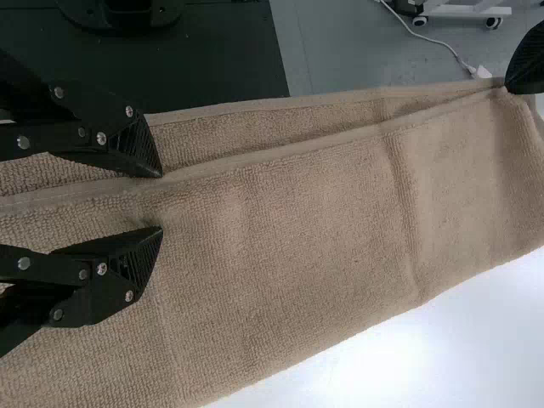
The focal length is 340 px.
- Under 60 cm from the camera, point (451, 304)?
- Yep.
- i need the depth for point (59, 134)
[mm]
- About 114 mm.
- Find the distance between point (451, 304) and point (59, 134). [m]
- About 0.324 m.
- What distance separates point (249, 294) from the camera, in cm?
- About 21.0 cm.
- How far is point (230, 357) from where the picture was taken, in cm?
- About 20.4 cm.
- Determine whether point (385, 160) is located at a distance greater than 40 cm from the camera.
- Nope.
